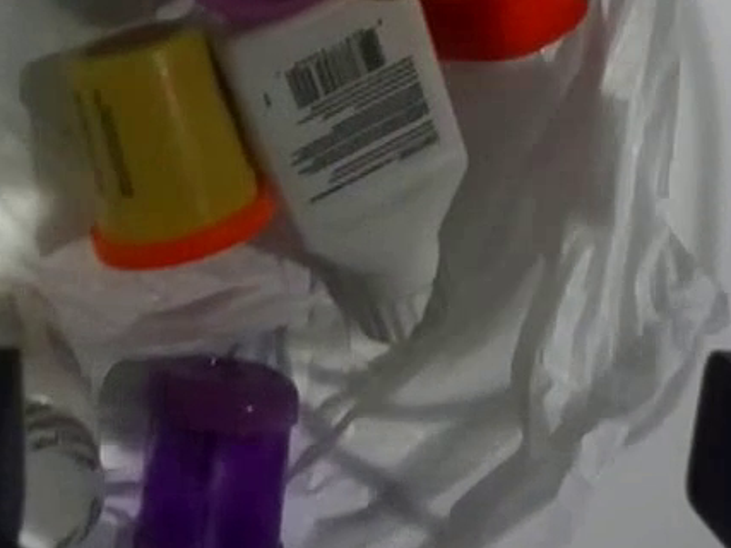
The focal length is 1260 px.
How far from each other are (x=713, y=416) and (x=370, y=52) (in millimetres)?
189

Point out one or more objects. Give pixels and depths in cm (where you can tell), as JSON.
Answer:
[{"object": "yellow cup", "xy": [165, 136], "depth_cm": 31.7}, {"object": "clear jar", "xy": [59, 478]}, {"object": "purple container", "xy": [214, 485], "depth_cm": 36.5}, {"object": "white tube", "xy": [355, 129], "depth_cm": 34.5}]

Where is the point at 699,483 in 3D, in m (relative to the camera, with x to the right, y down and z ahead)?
(0.041, 0.026, 0.172)

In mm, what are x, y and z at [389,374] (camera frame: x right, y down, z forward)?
(6, 30, 392)

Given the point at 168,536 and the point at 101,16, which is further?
the point at 168,536

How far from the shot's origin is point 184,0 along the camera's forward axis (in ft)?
1.116

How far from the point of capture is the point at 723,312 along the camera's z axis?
0.345m

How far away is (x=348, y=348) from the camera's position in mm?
395

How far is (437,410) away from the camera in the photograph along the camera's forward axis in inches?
15.23

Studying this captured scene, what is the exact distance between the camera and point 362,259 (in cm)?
36.5

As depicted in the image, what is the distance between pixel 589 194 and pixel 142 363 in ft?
0.450

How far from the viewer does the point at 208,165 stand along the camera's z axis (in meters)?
0.324

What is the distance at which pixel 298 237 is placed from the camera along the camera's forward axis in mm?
354

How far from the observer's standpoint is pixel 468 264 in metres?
0.391

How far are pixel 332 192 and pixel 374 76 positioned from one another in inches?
1.34

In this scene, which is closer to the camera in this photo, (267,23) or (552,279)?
(267,23)

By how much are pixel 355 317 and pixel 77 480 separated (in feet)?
0.391
